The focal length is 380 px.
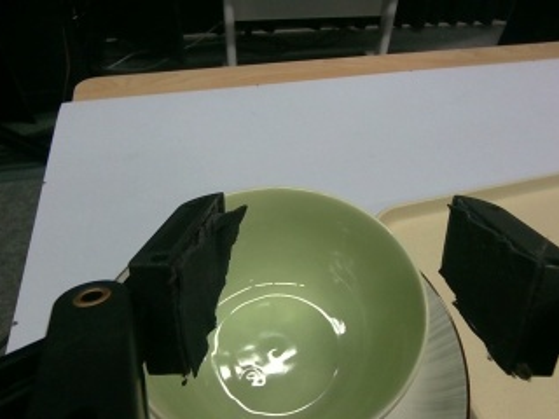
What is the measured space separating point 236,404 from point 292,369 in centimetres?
3.2

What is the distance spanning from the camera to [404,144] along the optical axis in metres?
0.355

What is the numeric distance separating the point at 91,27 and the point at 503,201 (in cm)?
163.6

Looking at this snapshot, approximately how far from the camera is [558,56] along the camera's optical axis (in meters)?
0.578

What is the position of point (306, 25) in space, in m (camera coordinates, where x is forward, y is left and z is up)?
(2.108, -0.153, 1.030)

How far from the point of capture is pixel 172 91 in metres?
0.452

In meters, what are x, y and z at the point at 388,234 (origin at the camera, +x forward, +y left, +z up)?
(0.177, -0.052, -0.012)

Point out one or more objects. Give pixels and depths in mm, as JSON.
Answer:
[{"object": "plate", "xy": [442, 367], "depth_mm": 179}, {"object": "bowl", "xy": [317, 306], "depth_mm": 221}]

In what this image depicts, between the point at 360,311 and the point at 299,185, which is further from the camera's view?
the point at 299,185

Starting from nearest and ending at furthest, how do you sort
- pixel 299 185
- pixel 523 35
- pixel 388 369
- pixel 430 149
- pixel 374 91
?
pixel 388 369, pixel 299 185, pixel 430 149, pixel 374 91, pixel 523 35

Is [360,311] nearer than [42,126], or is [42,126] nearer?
[360,311]

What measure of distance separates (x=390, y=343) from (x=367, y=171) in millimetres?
181

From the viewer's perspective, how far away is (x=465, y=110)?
0.404m

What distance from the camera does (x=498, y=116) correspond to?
15.76 inches

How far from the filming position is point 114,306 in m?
0.065

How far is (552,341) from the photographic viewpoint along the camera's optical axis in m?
0.070

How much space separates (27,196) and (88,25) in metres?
0.717

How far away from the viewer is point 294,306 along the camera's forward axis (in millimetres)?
220
